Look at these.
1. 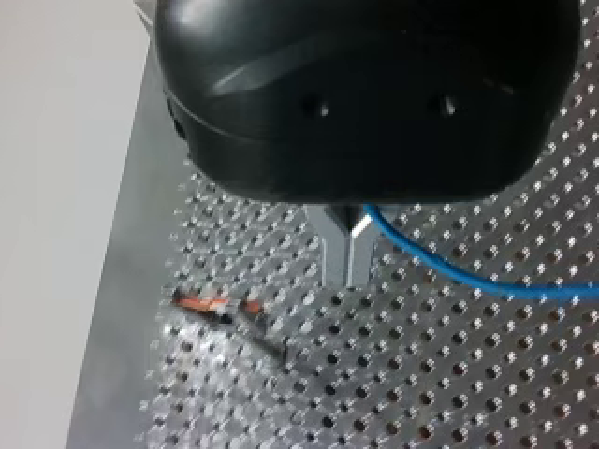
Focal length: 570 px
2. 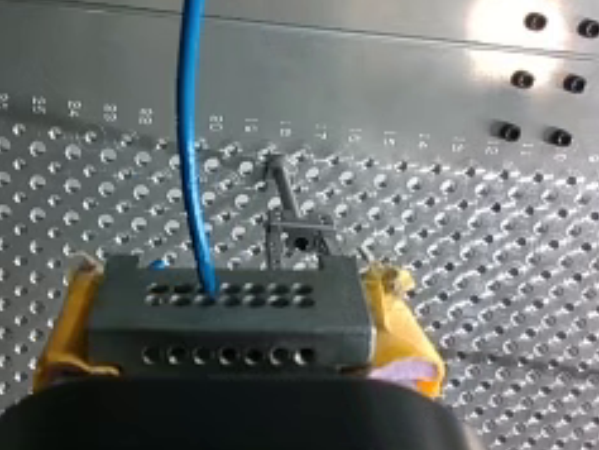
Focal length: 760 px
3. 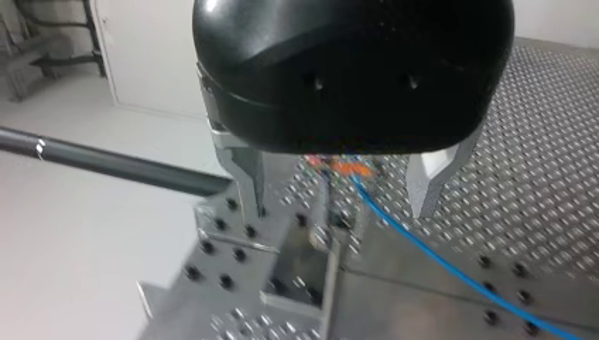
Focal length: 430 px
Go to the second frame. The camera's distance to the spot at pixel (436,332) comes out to 53.6 cm.
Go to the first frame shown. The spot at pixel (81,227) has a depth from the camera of 43.3 cm.
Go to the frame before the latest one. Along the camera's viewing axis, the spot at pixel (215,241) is 49.2 cm out.
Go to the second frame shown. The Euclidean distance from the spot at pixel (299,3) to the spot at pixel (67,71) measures 13.8 cm.
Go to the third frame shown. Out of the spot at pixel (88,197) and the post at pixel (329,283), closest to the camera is the post at pixel (329,283).
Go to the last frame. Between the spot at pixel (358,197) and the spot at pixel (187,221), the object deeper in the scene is the spot at pixel (187,221).
